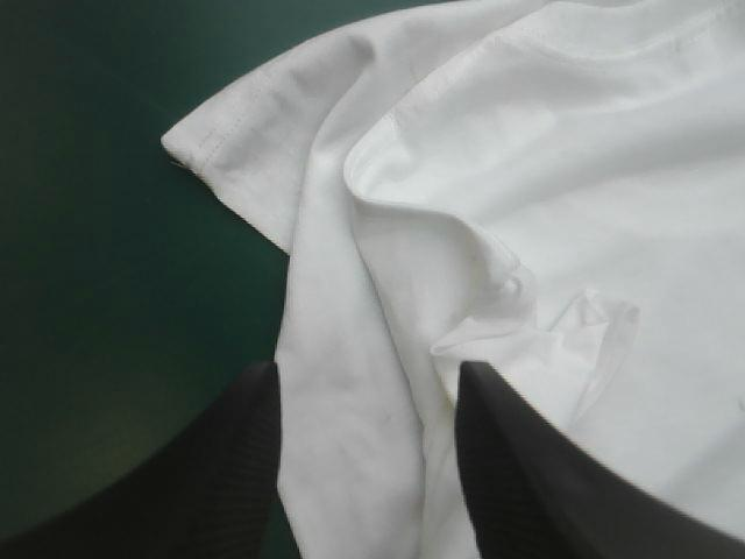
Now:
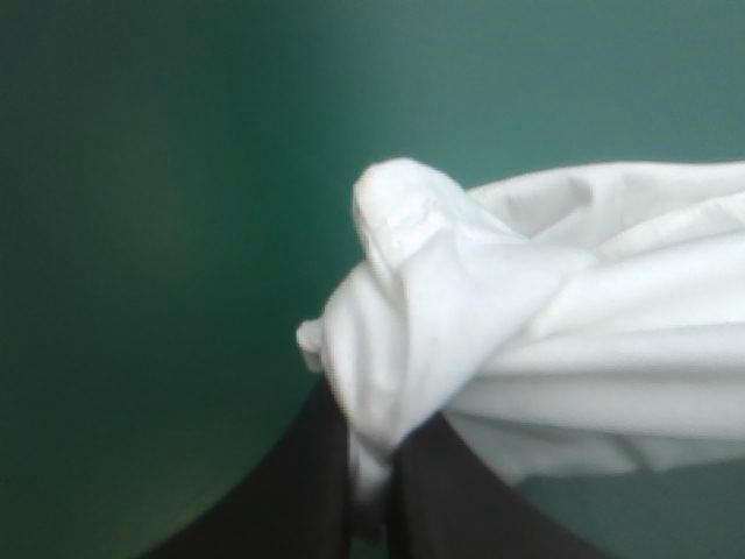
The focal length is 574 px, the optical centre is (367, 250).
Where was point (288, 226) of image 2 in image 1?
[46, 132]
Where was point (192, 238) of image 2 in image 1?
out of view
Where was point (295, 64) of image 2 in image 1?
out of view
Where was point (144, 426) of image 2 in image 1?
out of view
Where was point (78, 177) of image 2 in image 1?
out of view
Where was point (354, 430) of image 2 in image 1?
moved
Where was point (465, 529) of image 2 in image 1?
on the gripper
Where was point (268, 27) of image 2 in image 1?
out of view
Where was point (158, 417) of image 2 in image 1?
out of view
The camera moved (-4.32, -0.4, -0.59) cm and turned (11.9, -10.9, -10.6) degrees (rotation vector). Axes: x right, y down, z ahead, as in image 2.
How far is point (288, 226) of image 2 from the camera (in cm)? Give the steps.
In image 1: (46, 132)
Lens distortion: small
With the camera's turn undone = (46, 132) rotated by (-11.9, 10.9, 10.6) degrees = (197, 215)
Disparity in x = 197 − 288 = -91 px
Pixels from centre = 197 − 367 = -170 px
Depth = (focal length × move right − pixels from centre × move ahead) ÷ disparity = (574 × (-4.32) − (-170) × (-0.59)) ÷ (-91) = (-2479.68 − 100.3) ÷ (-91) = -2579.98 ÷ (-91) = 28.4 cm
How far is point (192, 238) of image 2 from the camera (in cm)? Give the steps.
In image 1: out of view, so can't triangulate
Depth ≈ 29.8 cm
